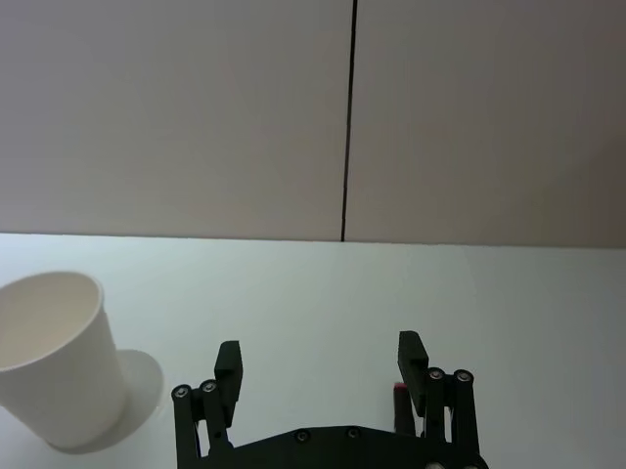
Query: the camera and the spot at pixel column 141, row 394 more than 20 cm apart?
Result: yes
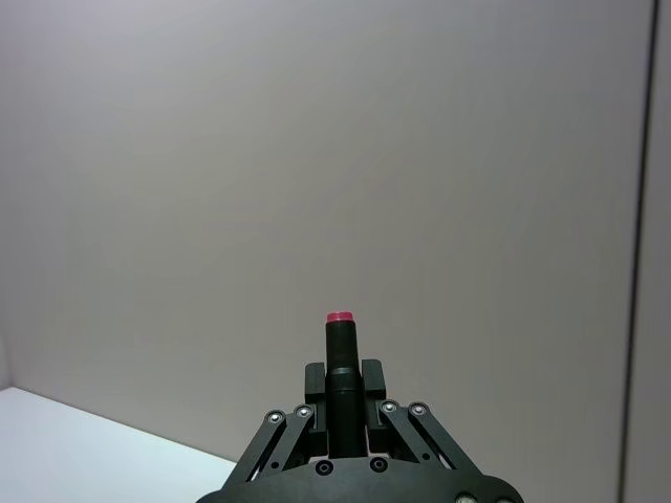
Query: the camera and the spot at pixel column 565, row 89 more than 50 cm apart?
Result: no
